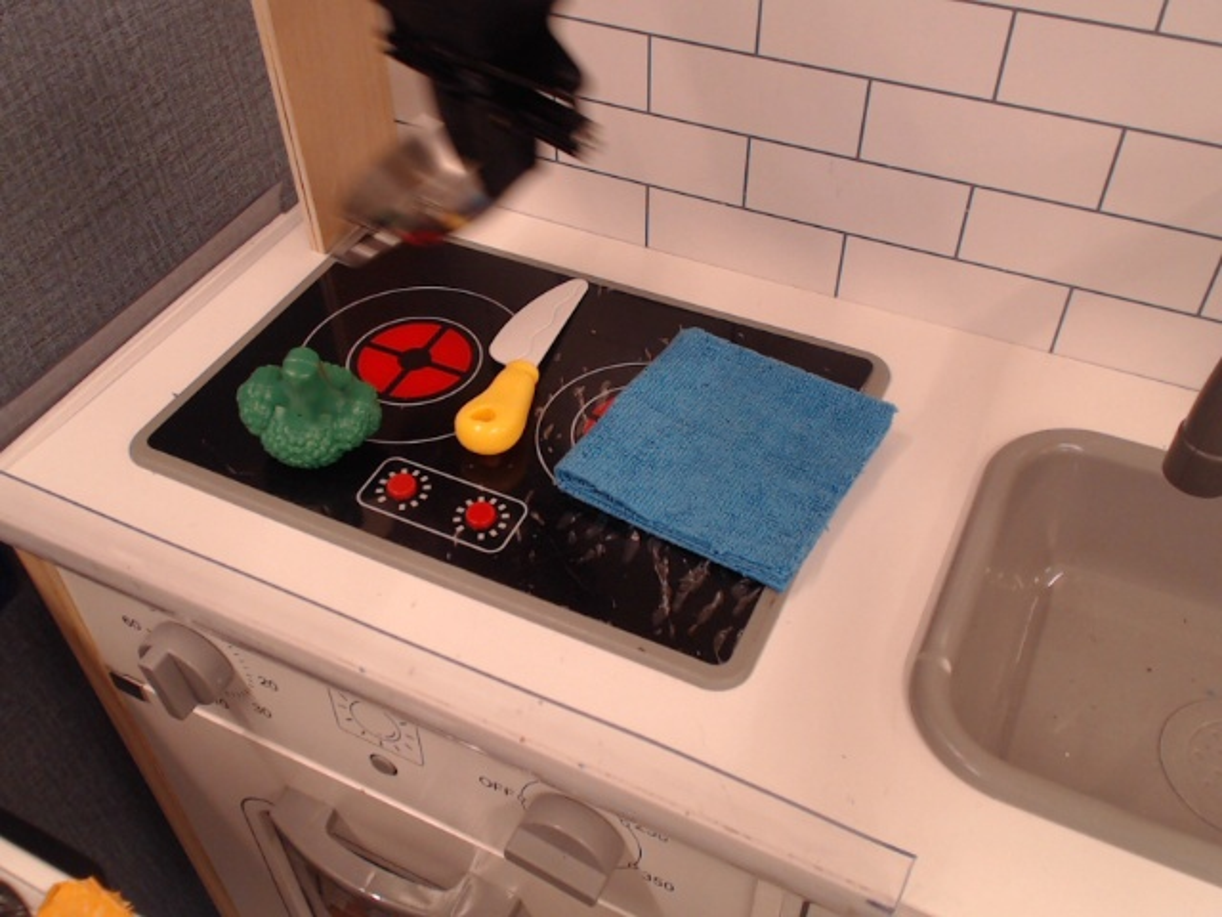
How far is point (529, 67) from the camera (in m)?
0.392
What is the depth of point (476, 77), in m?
0.421
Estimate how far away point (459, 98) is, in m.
0.430
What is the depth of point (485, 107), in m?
0.409
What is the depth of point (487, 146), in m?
0.427
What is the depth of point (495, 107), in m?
0.409
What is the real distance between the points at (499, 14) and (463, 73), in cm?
3.6
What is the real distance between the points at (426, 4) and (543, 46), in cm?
4.2
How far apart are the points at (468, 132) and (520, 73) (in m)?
0.058
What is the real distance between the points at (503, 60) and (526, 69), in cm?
1.0
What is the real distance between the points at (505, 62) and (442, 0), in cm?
2.8
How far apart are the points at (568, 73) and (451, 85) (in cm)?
5.7
